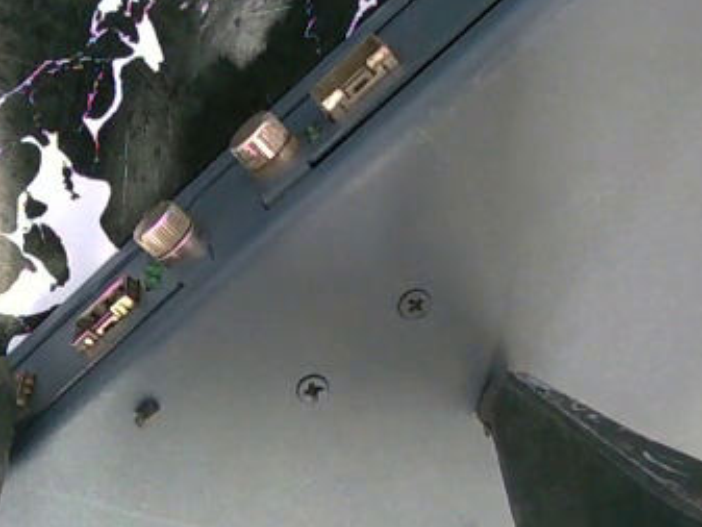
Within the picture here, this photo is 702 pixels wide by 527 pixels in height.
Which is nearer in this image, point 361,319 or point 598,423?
point 598,423

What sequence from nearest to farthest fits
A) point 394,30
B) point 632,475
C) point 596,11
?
point 632,475 → point 596,11 → point 394,30

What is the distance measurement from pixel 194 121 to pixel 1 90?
39mm

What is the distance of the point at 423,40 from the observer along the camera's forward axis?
13.7 centimetres

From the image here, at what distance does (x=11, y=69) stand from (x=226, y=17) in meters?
0.043

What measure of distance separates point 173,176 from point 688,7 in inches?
3.90

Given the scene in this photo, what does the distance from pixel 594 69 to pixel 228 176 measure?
0.068 metres

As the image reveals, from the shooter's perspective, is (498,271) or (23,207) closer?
(498,271)

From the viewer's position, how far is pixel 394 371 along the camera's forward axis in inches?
5.80

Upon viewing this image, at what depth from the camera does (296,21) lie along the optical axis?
0.530 ft

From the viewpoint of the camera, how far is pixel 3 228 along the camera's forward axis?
0.542 feet

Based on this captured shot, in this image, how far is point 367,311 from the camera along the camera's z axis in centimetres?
14.1

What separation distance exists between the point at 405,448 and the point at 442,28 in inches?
3.00

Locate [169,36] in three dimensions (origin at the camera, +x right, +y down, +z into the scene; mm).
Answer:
(-36, -44, 157)

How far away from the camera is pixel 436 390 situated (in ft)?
0.495

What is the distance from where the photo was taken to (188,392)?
140 mm

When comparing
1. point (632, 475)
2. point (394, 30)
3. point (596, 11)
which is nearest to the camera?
point (632, 475)

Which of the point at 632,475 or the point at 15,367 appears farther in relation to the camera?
the point at 15,367

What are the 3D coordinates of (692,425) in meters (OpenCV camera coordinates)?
(0.068, 0.033, 0.169)

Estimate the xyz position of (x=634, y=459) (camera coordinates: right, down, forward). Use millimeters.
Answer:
(35, 24, 104)

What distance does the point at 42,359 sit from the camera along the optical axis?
159 millimetres

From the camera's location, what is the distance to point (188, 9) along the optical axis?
15.6cm

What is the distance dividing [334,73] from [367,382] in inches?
2.16
